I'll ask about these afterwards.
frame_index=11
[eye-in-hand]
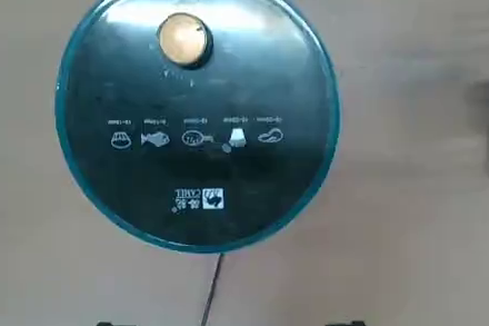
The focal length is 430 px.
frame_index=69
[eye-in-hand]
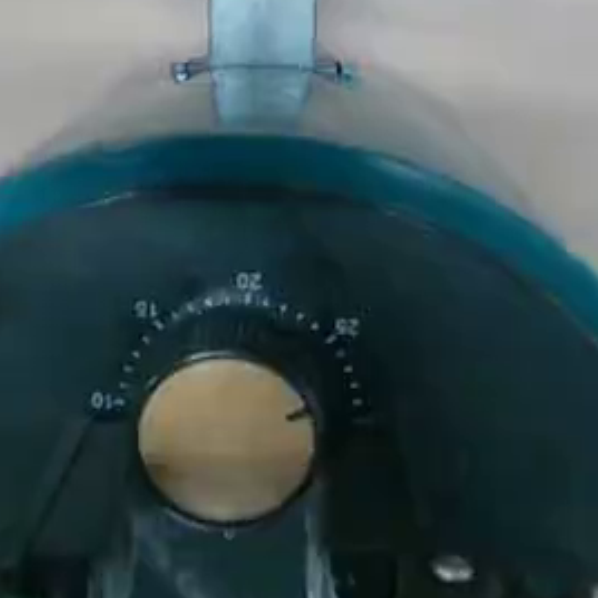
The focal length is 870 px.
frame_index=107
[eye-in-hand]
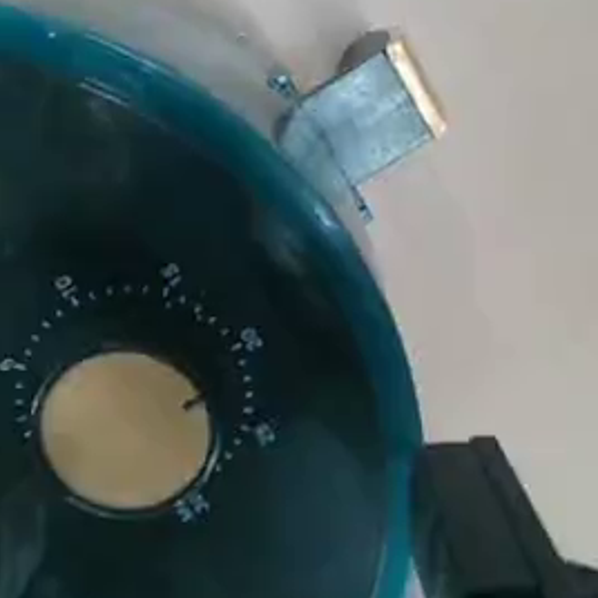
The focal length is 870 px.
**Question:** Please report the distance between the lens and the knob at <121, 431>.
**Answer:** It's about 15.4 centimeters away.

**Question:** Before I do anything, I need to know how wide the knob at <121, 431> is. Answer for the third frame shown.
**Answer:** About 3.1 centimeters.

